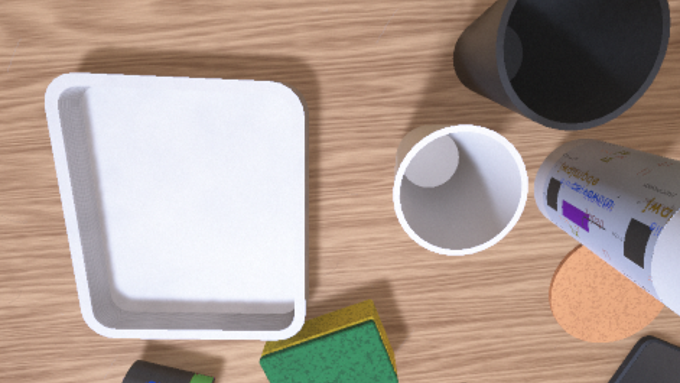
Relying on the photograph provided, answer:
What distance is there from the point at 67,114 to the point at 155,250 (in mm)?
106

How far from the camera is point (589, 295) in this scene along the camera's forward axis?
299mm

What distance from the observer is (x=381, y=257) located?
0.301 m

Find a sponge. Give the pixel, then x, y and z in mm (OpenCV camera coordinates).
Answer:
(331, 357), at (-5, 120, 287)

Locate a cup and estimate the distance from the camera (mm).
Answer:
(458, 187), 260 mm

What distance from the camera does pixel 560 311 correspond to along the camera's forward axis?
0.304m

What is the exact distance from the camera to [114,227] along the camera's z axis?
29.9cm

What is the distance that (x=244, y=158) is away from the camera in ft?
0.921

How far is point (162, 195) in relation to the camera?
0.953 ft

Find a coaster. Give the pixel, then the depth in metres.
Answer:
(598, 299), 0.300 metres

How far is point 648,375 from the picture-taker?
0.313 metres

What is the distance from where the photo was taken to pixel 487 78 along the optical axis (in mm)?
176

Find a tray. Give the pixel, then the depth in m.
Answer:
(184, 203), 0.291 m

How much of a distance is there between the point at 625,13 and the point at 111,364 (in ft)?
1.354

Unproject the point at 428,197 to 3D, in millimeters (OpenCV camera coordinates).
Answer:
(60, 4, 263)

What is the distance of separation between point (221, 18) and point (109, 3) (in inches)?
2.72

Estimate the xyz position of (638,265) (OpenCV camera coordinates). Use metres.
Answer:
(0.140, 0.035, 0.175)

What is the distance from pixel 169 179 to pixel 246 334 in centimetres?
12.3
